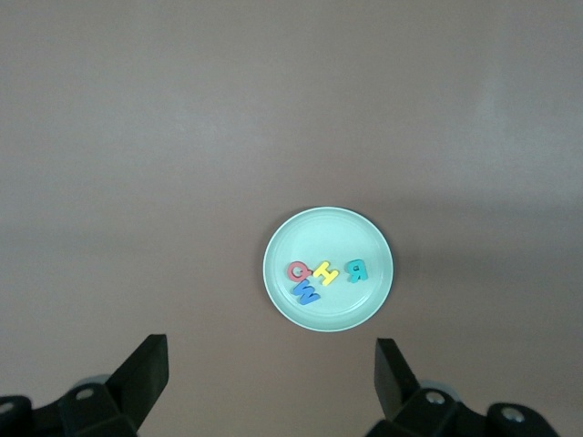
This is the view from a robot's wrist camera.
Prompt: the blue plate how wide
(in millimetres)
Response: 200 mm

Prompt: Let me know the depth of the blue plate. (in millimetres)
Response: 557 mm

